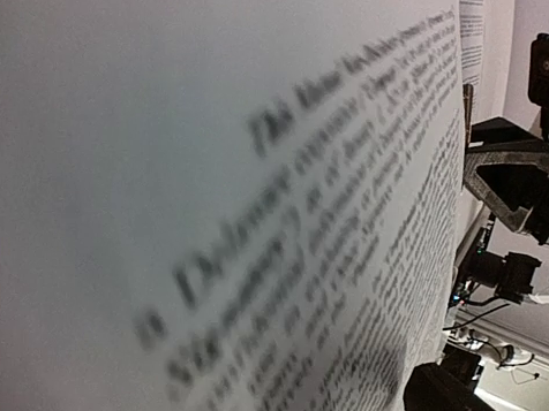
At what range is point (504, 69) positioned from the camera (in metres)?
0.586

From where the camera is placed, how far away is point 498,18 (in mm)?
456

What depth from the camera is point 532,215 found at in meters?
0.249

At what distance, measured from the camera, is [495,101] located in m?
0.561

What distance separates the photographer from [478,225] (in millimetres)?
685

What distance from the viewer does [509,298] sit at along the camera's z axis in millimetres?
604

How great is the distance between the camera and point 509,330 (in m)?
0.816

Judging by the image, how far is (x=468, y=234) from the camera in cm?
63.5
